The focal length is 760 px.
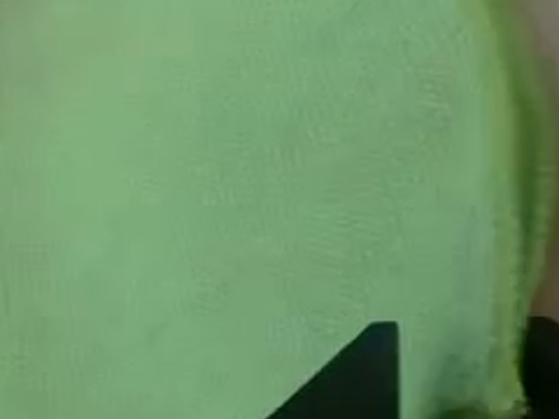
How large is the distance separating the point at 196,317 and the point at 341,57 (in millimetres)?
56

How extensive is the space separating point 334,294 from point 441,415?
0.028 meters

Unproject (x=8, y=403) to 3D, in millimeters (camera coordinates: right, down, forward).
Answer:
(-61, 45, 181)

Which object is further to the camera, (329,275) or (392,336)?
(329,275)

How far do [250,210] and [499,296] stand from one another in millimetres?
51

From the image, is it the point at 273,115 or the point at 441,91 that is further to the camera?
the point at 273,115

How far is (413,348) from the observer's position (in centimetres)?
11.6

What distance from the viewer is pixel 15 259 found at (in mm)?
185

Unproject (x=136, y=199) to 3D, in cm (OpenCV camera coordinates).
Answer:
(-2.9, -0.2, 16.0)

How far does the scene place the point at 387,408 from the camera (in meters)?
0.083

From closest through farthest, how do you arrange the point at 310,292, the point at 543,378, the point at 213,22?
the point at 543,378
the point at 310,292
the point at 213,22

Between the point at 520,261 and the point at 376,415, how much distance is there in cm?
4.3

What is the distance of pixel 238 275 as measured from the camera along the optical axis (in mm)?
141

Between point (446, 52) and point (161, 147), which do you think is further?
point (161, 147)

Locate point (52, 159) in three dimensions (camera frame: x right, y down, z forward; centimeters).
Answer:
(-5.1, -1.1, 18.0)

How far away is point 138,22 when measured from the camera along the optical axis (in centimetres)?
16.6

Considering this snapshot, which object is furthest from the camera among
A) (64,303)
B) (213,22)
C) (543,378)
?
(64,303)

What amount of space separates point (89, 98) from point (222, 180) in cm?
4.6

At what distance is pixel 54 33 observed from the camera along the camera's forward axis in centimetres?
18.5

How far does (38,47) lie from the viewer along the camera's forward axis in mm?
188

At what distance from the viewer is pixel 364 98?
0.418 ft

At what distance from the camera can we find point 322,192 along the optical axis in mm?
130
